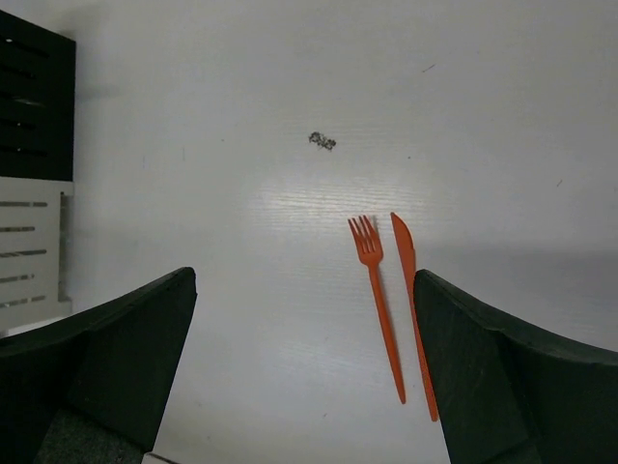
* **forward gap from the fingertips along the tool axis to the fork at x=365, y=236 (millimeters):** 142
* **forward distance from fingertips along the tool axis to the orange knife at x=402, y=234 (millimeters):** 135
* **the orange knife at x=402, y=234 horizontal side vs hand:** right
